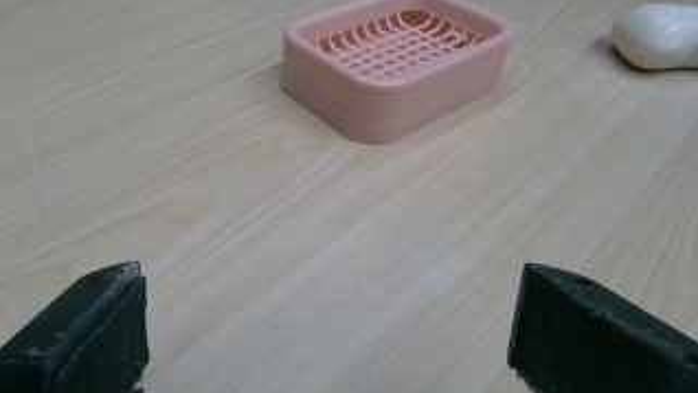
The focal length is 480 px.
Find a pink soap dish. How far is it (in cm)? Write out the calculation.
Pixel: (396, 55)
Edges: (284, 69), (501, 69)
Apparent size = 501 - 284 = 217 px
True size ≈ 12.7 cm
Depth = focal length × true size / apparent size = 480 × 12.7 / 217 = 28.1 cm
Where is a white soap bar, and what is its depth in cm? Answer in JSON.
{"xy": [670, 36], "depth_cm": 29.4}
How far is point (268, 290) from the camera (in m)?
0.192
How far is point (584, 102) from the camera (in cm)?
28.8
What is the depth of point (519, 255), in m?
0.208
